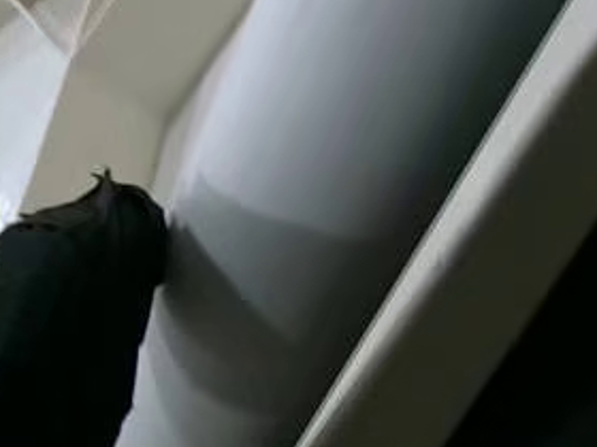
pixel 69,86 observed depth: 193 mm
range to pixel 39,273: 78 mm
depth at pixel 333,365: 98 mm
